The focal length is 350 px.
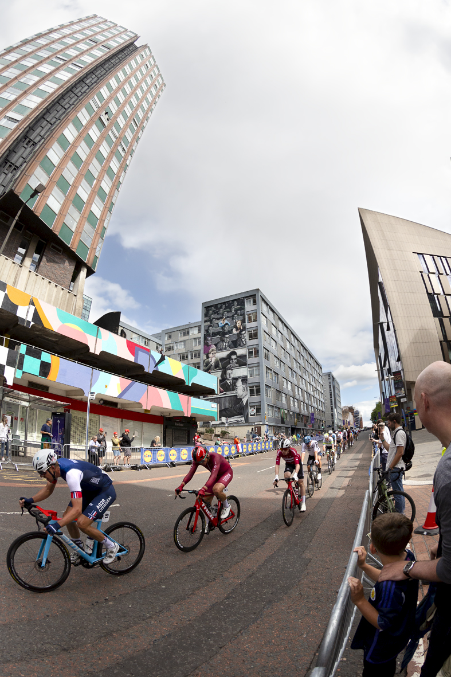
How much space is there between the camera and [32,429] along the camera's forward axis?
2247 centimetres

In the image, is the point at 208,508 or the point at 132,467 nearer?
the point at 208,508

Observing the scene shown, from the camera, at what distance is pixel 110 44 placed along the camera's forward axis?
52729 mm

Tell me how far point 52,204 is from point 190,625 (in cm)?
3390

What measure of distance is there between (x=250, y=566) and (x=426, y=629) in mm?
3947

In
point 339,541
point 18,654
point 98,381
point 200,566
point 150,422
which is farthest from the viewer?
point 150,422

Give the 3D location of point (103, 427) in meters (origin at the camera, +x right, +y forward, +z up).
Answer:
(-10.37, 29.80, -7.57)

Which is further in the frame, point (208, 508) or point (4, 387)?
point (4, 387)

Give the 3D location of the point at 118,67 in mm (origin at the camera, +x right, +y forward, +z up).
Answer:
(-14977, 49263, 38027)

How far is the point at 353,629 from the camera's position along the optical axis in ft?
11.7

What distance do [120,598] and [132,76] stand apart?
6533 centimetres

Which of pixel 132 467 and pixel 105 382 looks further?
pixel 105 382

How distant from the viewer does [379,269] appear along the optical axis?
65903 millimetres

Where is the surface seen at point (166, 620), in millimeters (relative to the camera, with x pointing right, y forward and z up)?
(-614, 3646, -2932)

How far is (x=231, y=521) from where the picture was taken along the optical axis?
7.04 meters

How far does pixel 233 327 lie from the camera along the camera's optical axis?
70.3 m

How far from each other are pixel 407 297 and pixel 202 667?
68.5 metres

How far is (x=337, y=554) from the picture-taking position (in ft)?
18.3

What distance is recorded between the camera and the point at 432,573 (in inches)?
64.6

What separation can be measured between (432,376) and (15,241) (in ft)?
107

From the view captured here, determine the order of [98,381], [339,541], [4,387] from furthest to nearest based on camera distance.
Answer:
[98,381] > [4,387] > [339,541]

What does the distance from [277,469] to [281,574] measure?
354 centimetres

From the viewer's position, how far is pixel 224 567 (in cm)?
513
